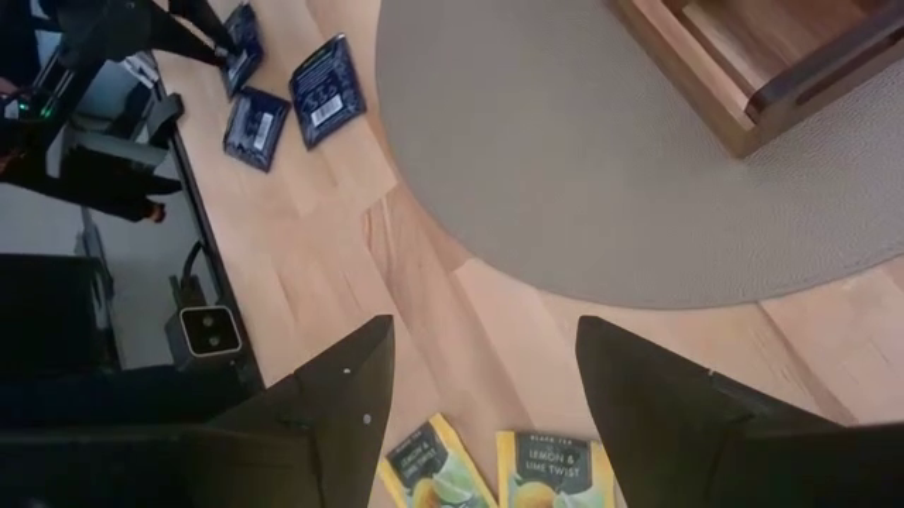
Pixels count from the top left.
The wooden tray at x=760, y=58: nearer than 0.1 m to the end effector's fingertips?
no

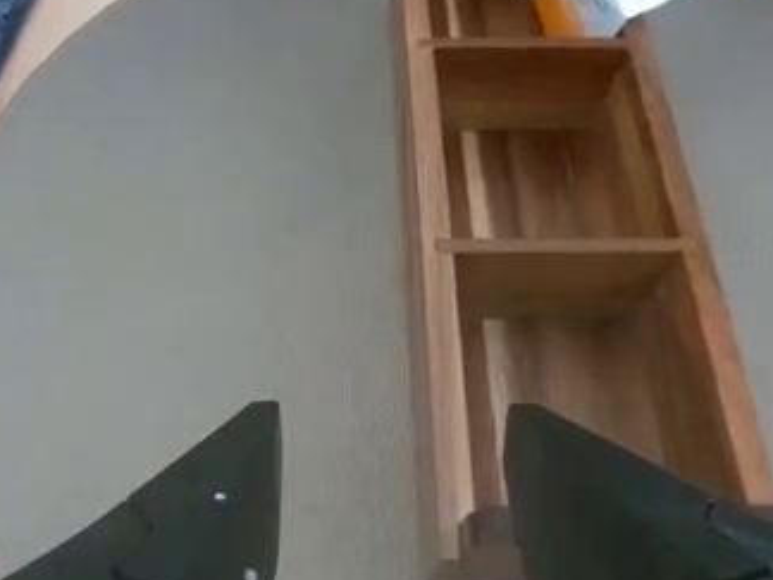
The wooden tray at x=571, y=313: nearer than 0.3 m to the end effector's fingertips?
yes

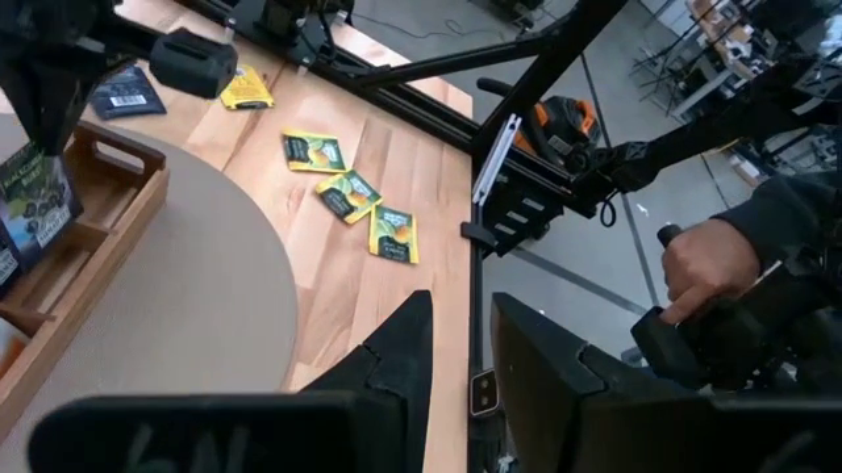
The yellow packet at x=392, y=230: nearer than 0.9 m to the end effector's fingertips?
yes

